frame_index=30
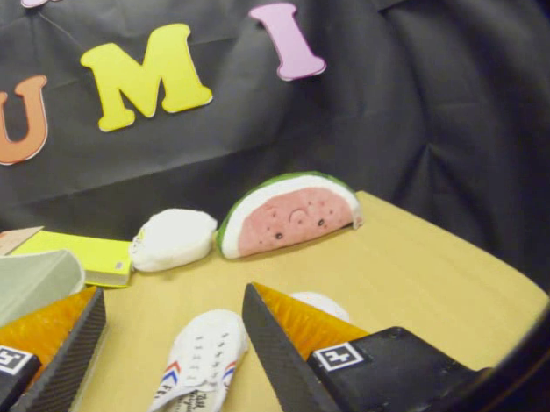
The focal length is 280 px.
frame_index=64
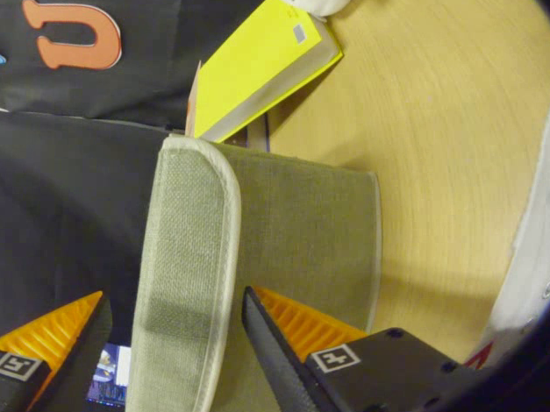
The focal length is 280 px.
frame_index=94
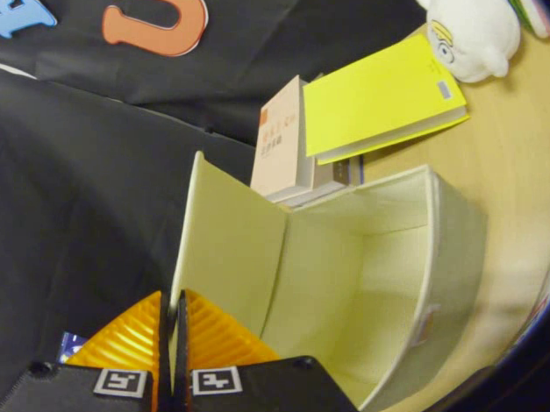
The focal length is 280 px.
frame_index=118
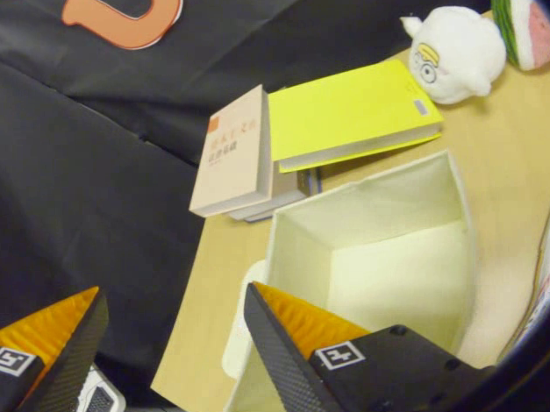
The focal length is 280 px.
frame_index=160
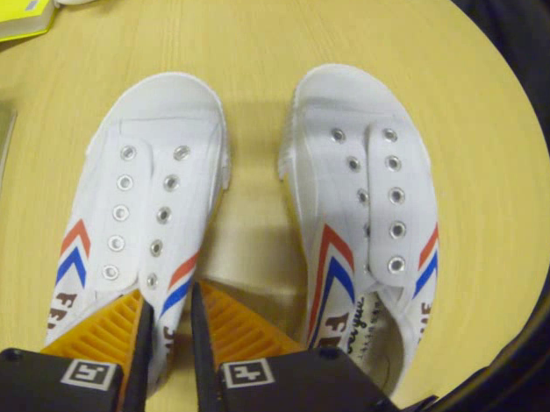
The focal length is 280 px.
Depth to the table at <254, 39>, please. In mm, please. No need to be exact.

215

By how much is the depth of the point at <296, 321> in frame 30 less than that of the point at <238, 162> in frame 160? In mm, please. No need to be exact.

73

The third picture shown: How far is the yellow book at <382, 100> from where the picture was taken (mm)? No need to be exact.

397

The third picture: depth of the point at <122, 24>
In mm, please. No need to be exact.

496

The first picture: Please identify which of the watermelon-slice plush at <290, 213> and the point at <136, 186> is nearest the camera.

watermelon-slice plush at <290, 213>

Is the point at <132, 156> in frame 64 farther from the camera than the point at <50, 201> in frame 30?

yes

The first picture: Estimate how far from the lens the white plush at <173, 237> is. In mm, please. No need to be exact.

499

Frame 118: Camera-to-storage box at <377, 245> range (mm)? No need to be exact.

378

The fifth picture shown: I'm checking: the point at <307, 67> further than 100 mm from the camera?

yes

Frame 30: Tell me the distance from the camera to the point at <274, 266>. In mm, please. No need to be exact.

491

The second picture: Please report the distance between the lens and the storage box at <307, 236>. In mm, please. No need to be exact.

178

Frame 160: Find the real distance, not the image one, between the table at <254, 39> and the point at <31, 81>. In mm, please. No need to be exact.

243

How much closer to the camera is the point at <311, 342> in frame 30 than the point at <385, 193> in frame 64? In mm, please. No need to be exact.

130

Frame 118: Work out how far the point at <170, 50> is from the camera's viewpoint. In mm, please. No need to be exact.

544

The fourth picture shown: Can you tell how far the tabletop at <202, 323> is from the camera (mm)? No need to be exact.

508

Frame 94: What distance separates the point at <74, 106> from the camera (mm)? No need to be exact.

692

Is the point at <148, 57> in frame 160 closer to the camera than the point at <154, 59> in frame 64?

yes

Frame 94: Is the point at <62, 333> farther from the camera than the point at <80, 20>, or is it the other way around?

point at <62, 333>

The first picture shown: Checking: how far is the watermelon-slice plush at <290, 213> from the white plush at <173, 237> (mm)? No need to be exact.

223

